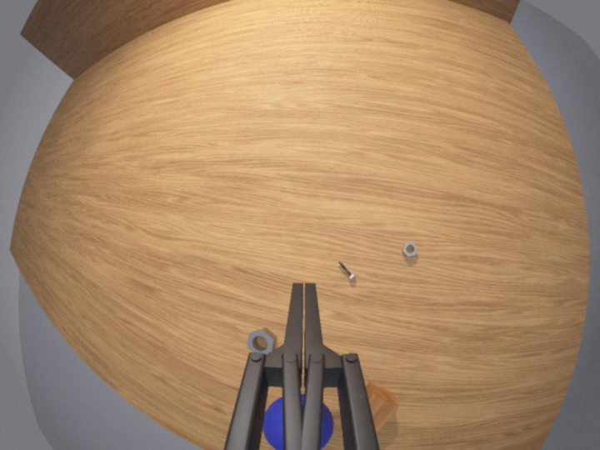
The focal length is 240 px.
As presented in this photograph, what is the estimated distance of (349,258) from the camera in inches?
8.86

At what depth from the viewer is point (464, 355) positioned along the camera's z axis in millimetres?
177

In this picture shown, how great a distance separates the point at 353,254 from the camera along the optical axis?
225mm

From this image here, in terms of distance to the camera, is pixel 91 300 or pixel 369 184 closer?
pixel 369 184

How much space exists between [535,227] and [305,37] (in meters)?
0.452

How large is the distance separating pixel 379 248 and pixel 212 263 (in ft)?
0.591

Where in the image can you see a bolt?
(349, 273)

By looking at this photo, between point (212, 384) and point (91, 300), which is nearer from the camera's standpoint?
point (212, 384)

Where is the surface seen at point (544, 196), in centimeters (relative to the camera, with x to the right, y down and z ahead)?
(32.5, -3.8, 18.9)

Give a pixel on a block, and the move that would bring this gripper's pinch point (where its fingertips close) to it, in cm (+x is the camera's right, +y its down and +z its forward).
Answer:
(381, 404), offset (6.9, 11.3, 0.7)

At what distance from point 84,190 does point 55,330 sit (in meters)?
2.427

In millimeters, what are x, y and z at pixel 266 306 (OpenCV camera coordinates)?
(-35, 83, 229)

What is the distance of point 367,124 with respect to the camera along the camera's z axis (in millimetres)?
255

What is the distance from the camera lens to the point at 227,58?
339 millimetres

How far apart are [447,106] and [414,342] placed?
0.290 metres

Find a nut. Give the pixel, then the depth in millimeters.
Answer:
(257, 346), 215 millimeters

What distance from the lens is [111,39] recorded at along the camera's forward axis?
497 millimetres

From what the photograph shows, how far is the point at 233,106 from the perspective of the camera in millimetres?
301

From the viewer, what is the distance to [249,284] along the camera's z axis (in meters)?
0.238
